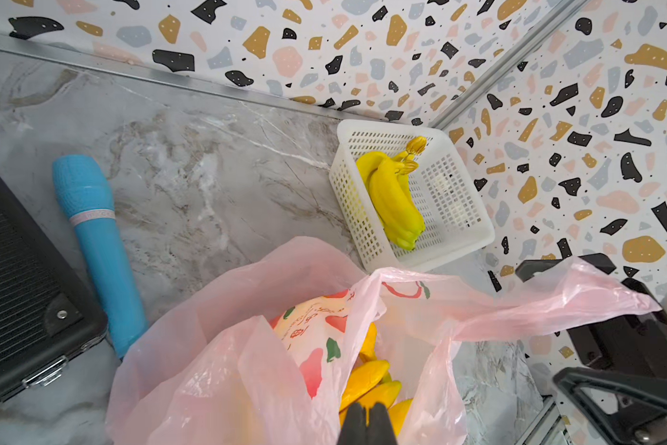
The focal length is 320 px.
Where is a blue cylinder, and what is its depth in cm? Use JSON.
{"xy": [80, 184], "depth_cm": 32.3}
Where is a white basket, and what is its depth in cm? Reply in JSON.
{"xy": [459, 232], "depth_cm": 72.8}
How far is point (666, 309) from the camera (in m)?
0.238
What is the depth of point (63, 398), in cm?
28.8
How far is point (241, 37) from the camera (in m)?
0.495
